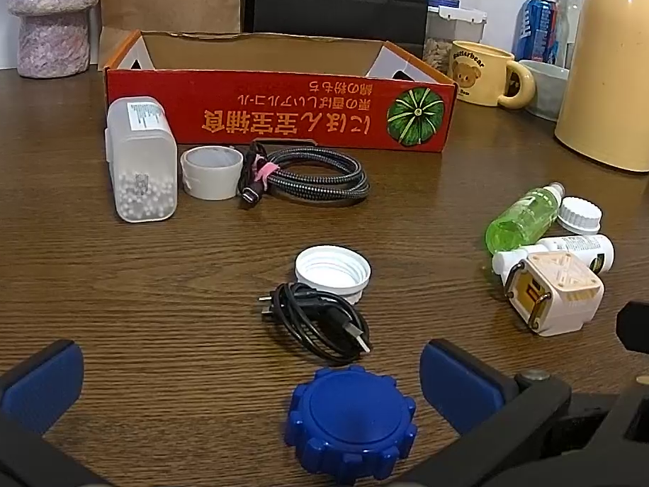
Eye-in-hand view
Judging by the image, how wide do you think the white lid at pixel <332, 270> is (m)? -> 0.042 m.
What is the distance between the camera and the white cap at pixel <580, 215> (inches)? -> 14.4 in.
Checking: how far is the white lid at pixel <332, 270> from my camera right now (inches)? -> 11.2 in.
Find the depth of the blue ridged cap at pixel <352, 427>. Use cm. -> 18.8 cm.
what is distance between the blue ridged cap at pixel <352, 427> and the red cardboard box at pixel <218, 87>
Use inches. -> 13.0 in.
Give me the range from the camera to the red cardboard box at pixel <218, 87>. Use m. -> 0.451 m.
